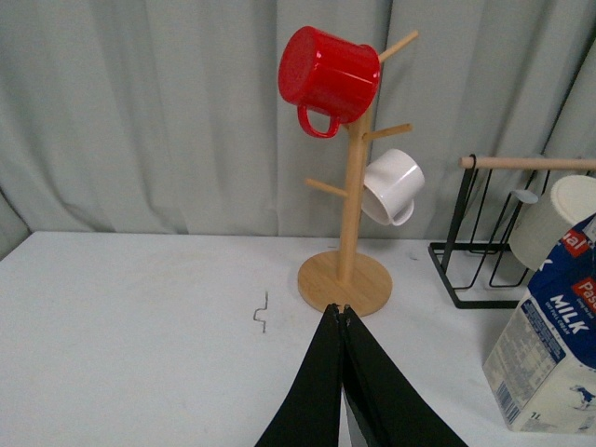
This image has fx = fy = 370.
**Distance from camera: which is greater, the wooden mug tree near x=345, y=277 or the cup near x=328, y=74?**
The wooden mug tree lies farther out.

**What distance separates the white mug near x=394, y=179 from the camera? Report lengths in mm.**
Its depth is about 424 millimetres.

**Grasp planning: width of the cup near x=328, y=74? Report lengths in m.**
I'd put it at 0.093 metres.

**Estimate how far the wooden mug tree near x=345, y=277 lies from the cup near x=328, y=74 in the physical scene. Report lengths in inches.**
Best guess: 10.2 inches.

